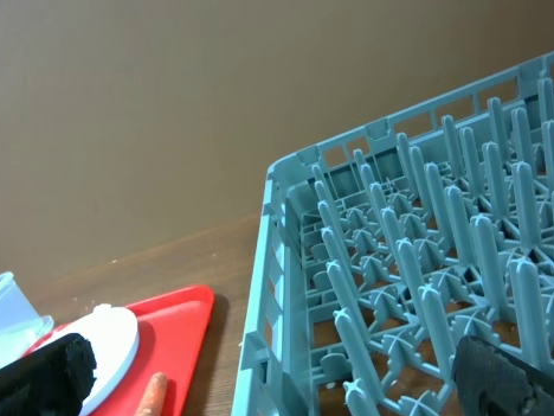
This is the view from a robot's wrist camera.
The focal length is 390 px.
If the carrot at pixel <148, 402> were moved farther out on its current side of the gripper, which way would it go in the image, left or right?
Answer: left
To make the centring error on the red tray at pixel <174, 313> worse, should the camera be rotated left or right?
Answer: right
